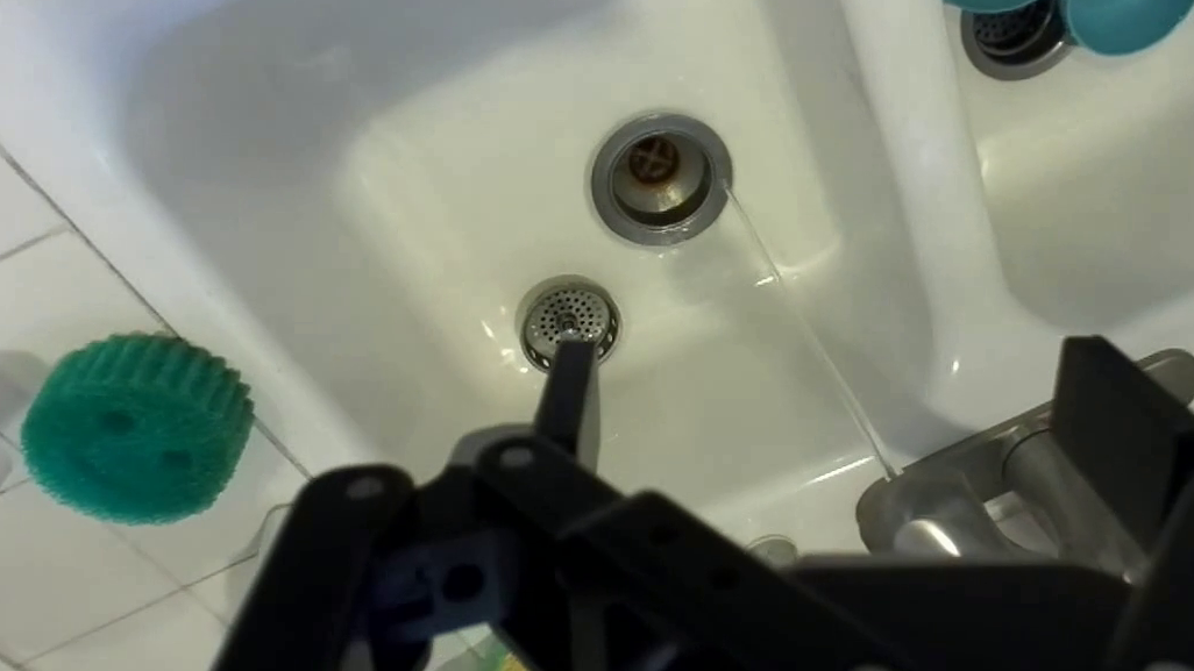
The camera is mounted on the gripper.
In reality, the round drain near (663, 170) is 11.4 centimeters wide.
